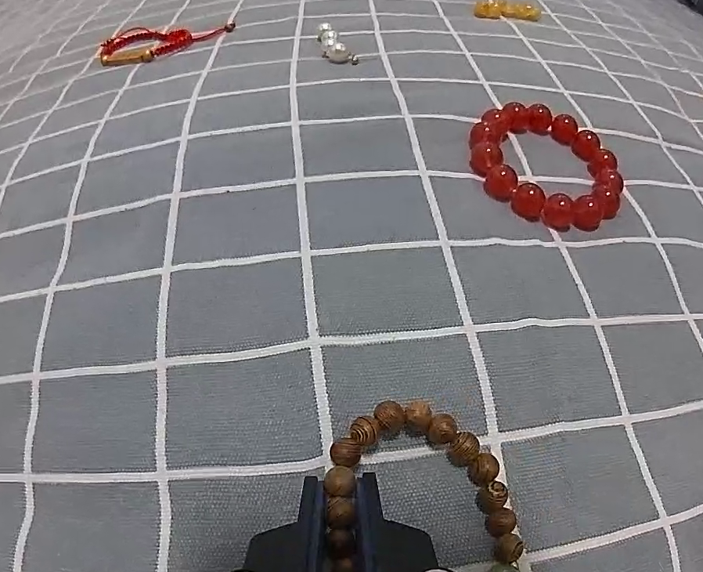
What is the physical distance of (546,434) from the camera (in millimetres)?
130

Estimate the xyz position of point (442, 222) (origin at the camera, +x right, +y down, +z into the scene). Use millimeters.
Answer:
(34, -25, 179)

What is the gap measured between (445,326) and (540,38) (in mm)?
259

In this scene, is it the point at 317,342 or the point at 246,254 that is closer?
the point at 317,342

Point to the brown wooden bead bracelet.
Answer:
(435, 461)

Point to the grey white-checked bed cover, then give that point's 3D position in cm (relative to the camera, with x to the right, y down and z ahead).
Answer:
[185,304], at (-5.6, 0.5, 15.6)

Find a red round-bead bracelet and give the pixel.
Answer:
(546, 167)

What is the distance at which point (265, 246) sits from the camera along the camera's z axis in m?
0.17

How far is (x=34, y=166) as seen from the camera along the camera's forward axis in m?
0.20

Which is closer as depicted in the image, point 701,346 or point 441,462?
point 441,462

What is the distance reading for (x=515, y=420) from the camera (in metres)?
0.13

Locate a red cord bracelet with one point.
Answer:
[153, 43]

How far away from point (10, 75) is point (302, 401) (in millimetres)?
378

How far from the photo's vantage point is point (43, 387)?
0.453 ft

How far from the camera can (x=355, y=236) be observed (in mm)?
173

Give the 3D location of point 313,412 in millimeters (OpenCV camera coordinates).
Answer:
(-11, 36, 133)

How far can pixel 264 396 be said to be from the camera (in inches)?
5.35

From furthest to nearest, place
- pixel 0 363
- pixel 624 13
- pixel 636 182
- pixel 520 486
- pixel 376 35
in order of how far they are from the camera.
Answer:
pixel 624 13 → pixel 376 35 → pixel 636 182 → pixel 0 363 → pixel 520 486

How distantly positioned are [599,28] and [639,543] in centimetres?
38.6

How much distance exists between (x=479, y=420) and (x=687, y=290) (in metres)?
0.12

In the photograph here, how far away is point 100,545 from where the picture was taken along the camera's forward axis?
10.7cm
